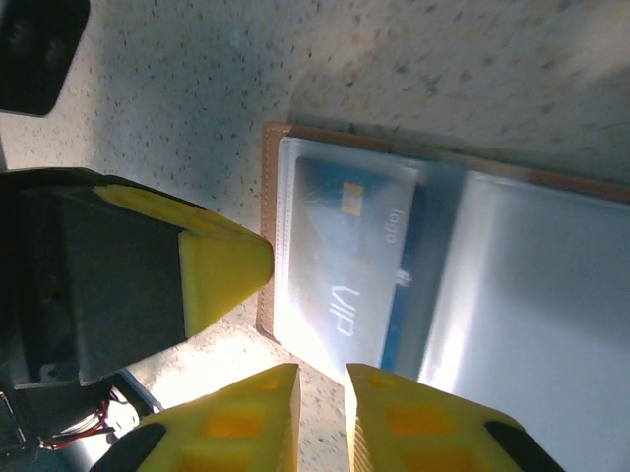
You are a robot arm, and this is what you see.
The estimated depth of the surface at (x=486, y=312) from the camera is 11 cm.
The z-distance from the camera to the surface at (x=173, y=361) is 29 cm.
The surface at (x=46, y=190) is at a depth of 11 cm.
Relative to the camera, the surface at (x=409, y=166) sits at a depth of 12 cm.
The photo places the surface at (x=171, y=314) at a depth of 12 cm.
